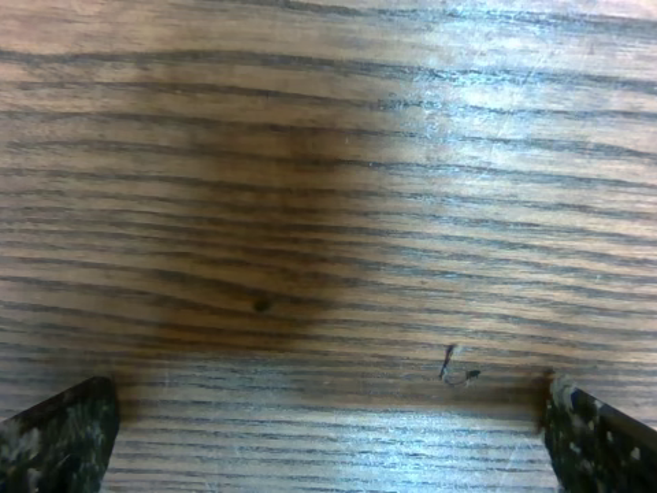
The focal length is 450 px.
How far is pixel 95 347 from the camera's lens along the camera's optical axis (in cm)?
9.2

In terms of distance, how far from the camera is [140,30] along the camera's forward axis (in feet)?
0.255

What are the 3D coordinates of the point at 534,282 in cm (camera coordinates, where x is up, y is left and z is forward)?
(-0.7, -4.1, 8.7)

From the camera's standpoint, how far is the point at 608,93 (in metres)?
0.078

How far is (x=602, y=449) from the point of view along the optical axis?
75 mm

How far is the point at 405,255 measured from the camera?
86 millimetres

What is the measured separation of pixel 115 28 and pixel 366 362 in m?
0.078

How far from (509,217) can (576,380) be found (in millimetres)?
39

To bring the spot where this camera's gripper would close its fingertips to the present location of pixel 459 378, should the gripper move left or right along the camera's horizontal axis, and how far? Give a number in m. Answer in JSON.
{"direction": "right", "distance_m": 0.027}

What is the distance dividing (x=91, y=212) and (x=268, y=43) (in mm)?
46

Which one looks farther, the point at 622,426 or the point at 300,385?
the point at 300,385

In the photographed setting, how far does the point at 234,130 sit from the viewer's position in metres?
0.081

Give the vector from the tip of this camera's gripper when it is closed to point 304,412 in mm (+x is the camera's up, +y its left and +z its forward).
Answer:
(-2, 6, 0)

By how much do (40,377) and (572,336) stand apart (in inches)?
4.40

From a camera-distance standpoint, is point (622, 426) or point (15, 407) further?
point (15, 407)

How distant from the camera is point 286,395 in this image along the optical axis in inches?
3.71

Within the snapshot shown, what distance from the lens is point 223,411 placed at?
0.095 meters

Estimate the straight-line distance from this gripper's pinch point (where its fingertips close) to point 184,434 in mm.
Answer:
33

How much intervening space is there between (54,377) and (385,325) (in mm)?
71

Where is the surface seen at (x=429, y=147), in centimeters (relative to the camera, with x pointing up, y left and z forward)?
(1.8, -1.8, 8.1)

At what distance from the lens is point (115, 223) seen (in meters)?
0.086

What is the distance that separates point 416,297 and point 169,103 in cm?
5.9

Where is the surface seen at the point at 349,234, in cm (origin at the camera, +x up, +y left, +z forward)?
(0.2, -0.4, 8.6)
